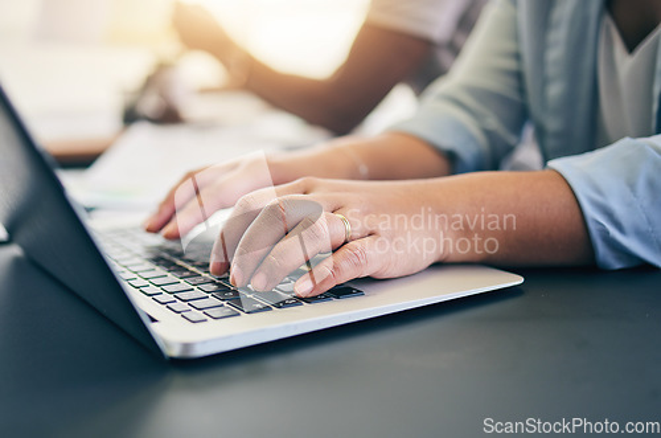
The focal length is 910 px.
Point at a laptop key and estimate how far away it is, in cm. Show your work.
Location: (276, 299)
Edge pixels: (253, 295), (302, 303)
Apparent span = sqrt((302 - 253)**2 + (303 - 295)**2) = 50 px
Physical span ~ 3.2 cm
Depth = focal length * physical span / apparent span = 910 * 3.2 / 50 = 58.2 cm
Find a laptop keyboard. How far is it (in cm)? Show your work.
Location: (194, 279)
Edge pixels: (105, 250), (358, 295)
Apparent span = sqrt((358 - 105)**2 + (295 - 250)**2) = 257 px
Physical span ~ 17.9 cm
Depth = focal length * physical span / apparent span = 910 * 17.9 / 257 = 63.4 cm
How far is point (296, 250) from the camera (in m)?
0.597
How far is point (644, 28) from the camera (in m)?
0.806
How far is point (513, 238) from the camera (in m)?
0.678
